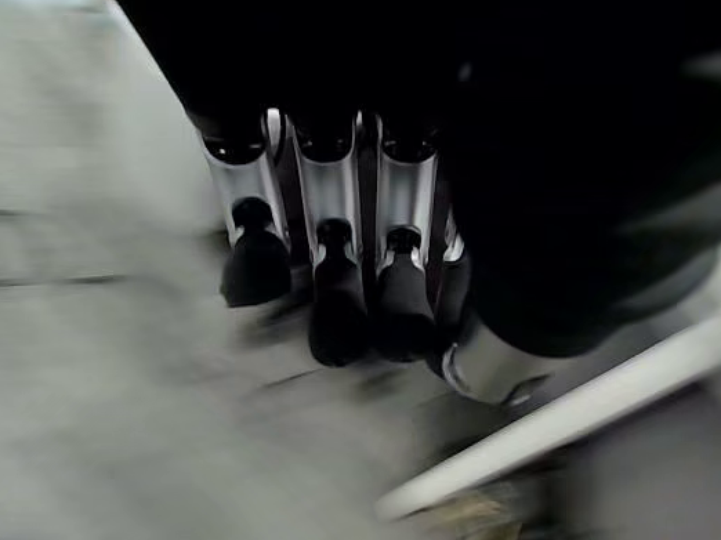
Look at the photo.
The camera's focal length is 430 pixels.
the depth at pixel x=633, y=318?
Answer: Estimated at 7.7 centimetres.
Say whether pixel x=517, y=379 sits closer to the lens than pixel x=691, y=283 does.
Answer: No.
how far apart pixel x=391, y=243 and pixel x=691, y=283
Answer: Close to 8.3 centimetres.
Tell me how far into the scene pixel x=464, y=299 sits, measured from the camera.
Answer: Roughly 11.1 centimetres.
depth from camera for pixel x=391, y=243
Answer: Approximately 13.9 centimetres.
